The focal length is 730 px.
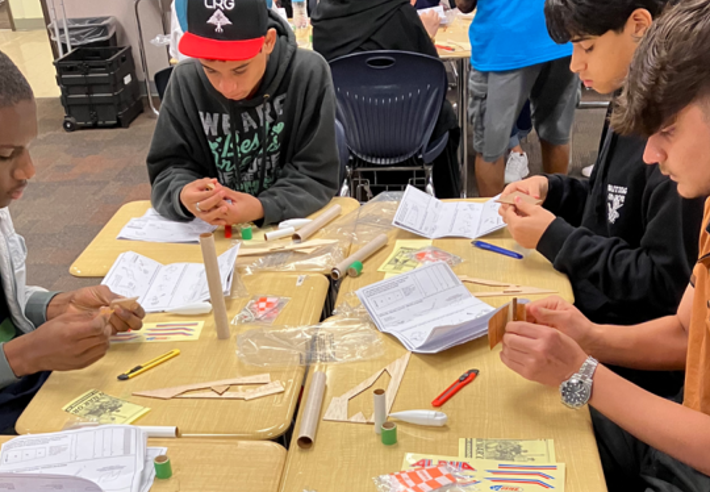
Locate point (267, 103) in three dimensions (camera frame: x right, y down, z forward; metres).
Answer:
(-0.25, -0.41, 2.08)

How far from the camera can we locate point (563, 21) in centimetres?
164

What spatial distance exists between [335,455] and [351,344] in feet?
1.01

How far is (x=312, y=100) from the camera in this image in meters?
2.09

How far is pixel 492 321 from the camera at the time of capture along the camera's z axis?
1.28 m

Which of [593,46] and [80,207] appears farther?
[80,207]

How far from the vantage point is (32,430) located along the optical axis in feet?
4.16

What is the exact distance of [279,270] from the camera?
68.6 inches

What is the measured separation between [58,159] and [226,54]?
3264 mm

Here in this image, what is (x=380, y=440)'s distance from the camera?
1.20 m

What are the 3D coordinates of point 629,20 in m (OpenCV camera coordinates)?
(0.59, -0.49, 1.58)

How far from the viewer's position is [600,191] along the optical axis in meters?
1.76

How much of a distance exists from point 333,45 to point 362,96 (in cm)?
34

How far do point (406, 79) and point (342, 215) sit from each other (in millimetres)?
1105

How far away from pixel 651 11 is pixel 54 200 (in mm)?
3507

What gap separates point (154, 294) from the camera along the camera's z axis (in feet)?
5.45

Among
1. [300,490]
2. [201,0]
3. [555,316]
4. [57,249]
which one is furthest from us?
[57,249]

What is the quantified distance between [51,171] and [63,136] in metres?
0.65

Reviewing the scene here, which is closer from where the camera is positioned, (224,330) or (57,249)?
(224,330)

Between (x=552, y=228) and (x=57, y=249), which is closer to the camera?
(x=552, y=228)

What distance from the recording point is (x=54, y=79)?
605cm

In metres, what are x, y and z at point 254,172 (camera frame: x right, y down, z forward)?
(-0.30, -0.22, 2.16)

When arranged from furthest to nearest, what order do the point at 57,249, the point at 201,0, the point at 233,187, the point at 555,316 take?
the point at 57,249 → the point at 233,187 → the point at 201,0 → the point at 555,316
